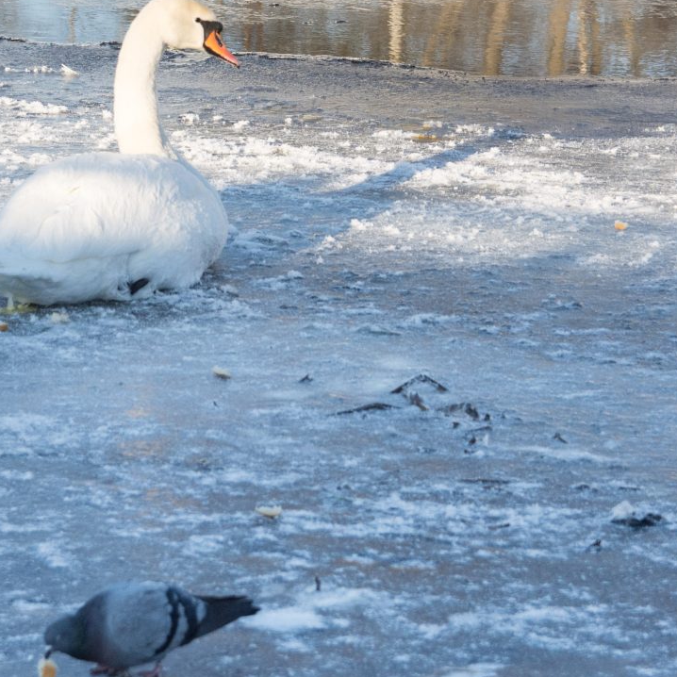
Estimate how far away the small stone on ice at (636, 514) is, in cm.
894.5
